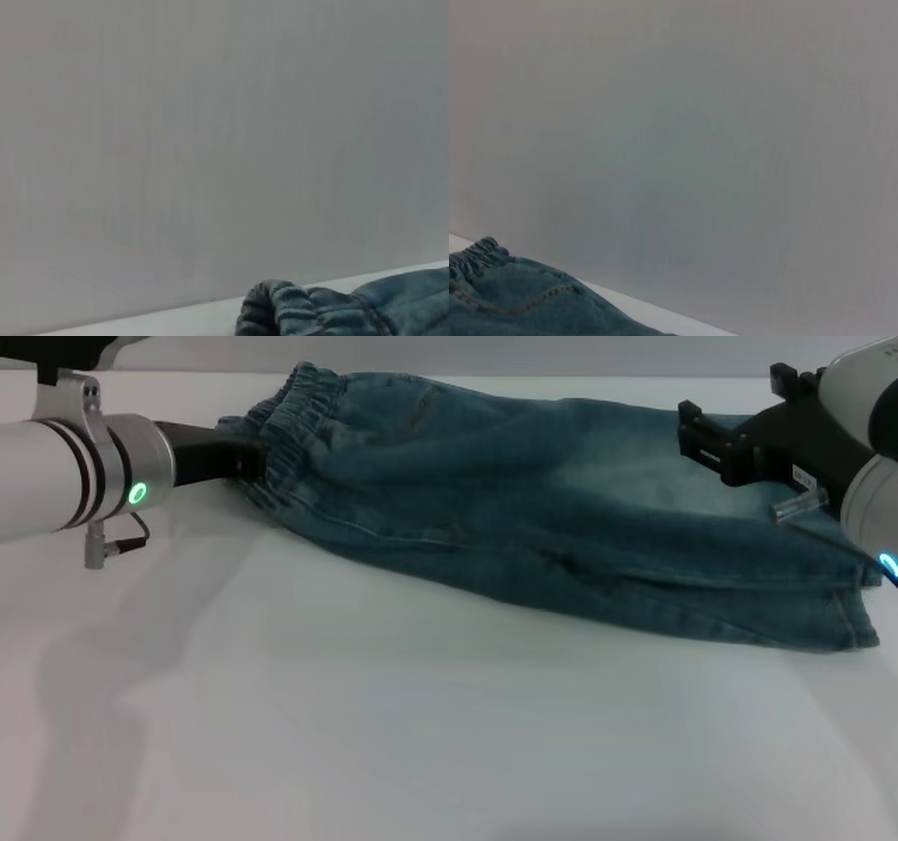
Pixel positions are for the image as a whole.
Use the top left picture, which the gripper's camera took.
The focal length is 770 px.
> What's the length of the vector from the surface at x=243, y=218 to the surface at x=144, y=160?
Roughly 2.2 inches
> Tell me how far into the scene the surface at x=191, y=85 sits, measured from the camera.
Roughly 10.7 inches
> Find the distance between the surface at x=144, y=160 and the camera.
Roughly 11.1 inches
> Which of the surface at x=115, y=54 and the surface at x=243, y=218 is at the greater distance from the camera?
The surface at x=243, y=218
> What's the camera depth reading for the surface at x=297, y=203?
Roughly 12.6 inches
